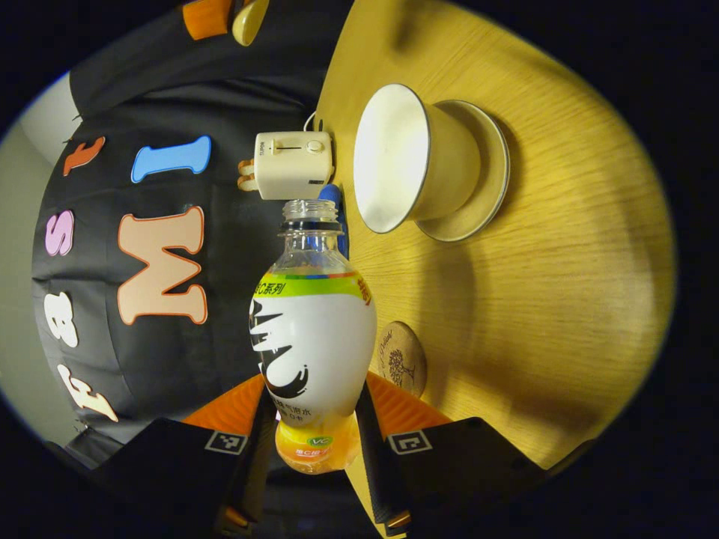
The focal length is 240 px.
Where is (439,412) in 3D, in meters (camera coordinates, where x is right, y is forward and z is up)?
(0.038, 0.082, -0.069)

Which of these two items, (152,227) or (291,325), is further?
(152,227)

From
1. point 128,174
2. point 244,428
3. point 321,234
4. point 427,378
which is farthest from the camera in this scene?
point 128,174

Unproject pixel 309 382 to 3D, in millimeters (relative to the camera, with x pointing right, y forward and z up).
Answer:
(-18, 83, -50)

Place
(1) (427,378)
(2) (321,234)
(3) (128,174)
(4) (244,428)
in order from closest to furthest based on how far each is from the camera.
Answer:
(4) (244,428), (2) (321,234), (1) (427,378), (3) (128,174)

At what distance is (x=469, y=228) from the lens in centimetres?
11.7

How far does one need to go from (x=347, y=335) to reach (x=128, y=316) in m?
0.823

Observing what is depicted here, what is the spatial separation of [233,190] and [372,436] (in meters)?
0.743

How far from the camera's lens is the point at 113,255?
1.553ft

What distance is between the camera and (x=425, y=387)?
17.2cm

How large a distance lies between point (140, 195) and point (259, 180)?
518 millimetres

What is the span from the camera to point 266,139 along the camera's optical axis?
0.377 metres

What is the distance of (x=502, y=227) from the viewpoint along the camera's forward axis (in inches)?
4.43

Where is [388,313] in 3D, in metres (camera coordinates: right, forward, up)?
(0.032, 0.251, -0.053)

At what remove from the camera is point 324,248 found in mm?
100

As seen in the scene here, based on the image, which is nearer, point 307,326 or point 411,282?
point 307,326

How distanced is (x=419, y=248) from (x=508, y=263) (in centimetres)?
9.1

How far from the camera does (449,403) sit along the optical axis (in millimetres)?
141

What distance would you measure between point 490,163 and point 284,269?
115mm

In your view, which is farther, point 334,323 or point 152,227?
point 152,227

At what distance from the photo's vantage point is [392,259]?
242 millimetres

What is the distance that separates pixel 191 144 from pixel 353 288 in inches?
31.86

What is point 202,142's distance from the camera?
52.8cm
